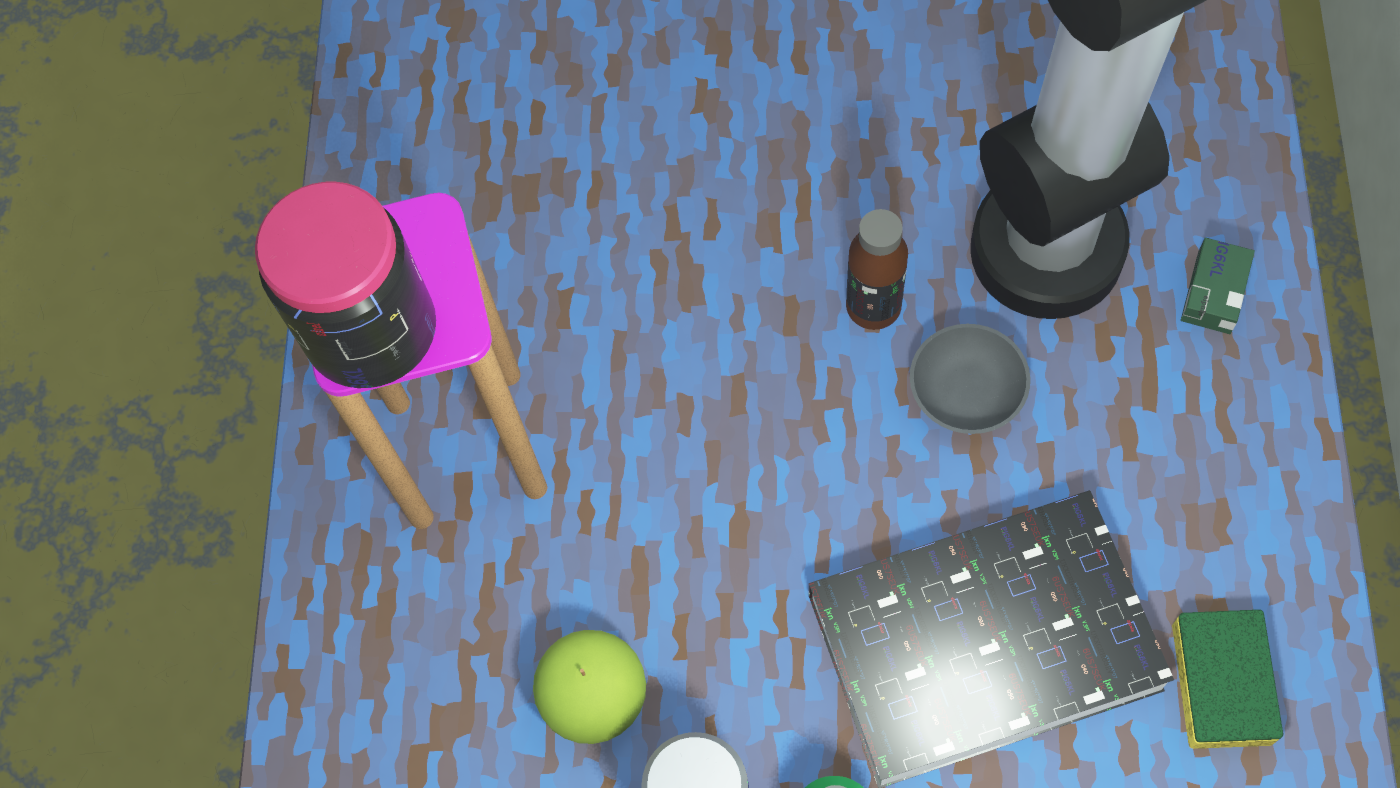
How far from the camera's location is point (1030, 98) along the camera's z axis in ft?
4.53

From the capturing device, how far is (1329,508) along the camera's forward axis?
1238mm

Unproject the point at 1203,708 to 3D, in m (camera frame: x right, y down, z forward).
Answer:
(0.338, 0.211, 1.160)

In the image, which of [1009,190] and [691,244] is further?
[691,244]

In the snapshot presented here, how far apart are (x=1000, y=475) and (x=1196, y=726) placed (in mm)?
224

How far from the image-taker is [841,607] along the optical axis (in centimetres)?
119.4

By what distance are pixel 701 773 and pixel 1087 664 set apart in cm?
28.5

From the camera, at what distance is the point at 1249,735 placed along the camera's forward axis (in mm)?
1151

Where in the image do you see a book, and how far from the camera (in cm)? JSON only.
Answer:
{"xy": [987, 638], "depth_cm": 118.1}

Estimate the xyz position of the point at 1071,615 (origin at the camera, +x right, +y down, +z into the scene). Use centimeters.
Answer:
(25.4, 15.2, 118.4)

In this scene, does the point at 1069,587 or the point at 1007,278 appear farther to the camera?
the point at 1007,278

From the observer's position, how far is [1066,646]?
117.6 centimetres

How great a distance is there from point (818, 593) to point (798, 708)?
8.2 cm

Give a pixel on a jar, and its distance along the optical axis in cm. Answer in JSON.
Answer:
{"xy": [345, 284], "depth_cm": 92.2}

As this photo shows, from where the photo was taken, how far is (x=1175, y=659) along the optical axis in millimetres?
1202

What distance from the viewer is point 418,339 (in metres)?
1.00

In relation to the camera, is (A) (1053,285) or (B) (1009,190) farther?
(A) (1053,285)

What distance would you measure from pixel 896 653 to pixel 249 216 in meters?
1.34

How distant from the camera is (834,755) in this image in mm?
1189
